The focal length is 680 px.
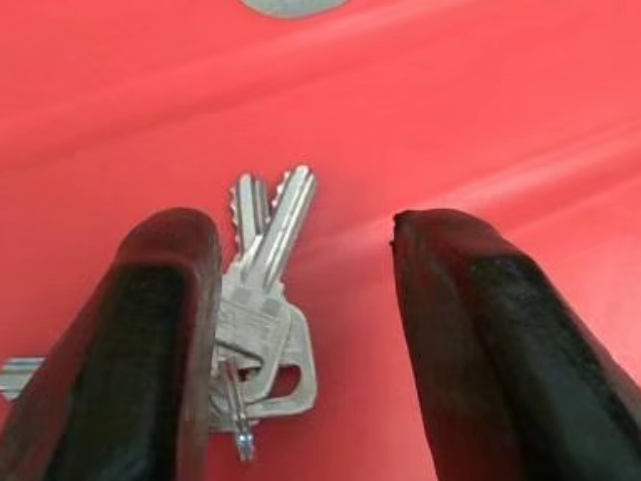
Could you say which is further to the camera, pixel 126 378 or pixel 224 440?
pixel 224 440

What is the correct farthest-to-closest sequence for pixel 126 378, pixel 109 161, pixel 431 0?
pixel 431 0 → pixel 109 161 → pixel 126 378

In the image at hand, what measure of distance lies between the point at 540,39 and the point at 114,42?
0.097m

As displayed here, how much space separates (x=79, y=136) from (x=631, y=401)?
0.370 ft

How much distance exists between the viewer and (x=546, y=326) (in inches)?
2.55

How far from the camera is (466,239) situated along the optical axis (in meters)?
0.080

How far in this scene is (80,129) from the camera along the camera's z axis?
13.6 centimetres

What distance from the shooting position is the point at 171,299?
69 mm

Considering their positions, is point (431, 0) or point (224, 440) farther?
point (431, 0)

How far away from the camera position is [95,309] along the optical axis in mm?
66

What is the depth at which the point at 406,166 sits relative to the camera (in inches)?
5.46

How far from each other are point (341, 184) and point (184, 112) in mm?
37

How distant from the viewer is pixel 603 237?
13.7 centimetres

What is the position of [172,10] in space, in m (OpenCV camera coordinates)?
(-0.034, -0.052, 0.148)

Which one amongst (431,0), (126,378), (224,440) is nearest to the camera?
(126,378)

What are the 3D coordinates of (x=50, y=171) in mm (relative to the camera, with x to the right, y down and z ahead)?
(-55, -14, 132)

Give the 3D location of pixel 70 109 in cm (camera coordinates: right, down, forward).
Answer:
(-5.3, -2.8, 13.7)

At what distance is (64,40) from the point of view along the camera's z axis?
143mm

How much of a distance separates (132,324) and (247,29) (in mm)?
100

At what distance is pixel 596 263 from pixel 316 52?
0.073 meters

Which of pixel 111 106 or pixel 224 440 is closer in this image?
pixel 224 440

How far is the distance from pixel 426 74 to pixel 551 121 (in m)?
0.029

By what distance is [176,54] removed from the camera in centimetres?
14.4
